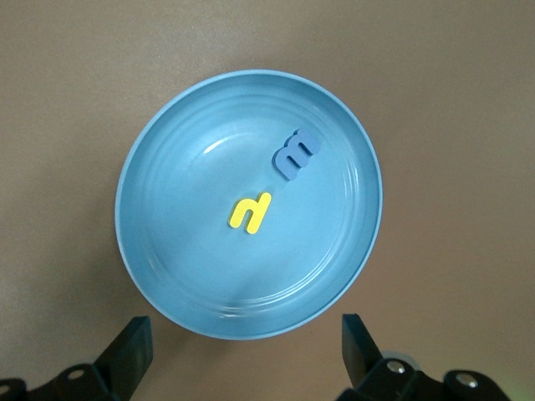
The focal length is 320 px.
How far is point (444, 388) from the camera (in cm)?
9.8
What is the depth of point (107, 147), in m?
0.214
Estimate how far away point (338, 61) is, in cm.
25.0
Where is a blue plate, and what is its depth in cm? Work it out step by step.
Location: (201, 251)
Endpoints: (248, 71), (248, 338)
Size in pixels = 338 - 71 = 267 px
Actual size ≈ 19.3 cm
Distance from the camera = focal length × actual size / size in pixels = 320 × 19.3 / 267 = 23.1 cm
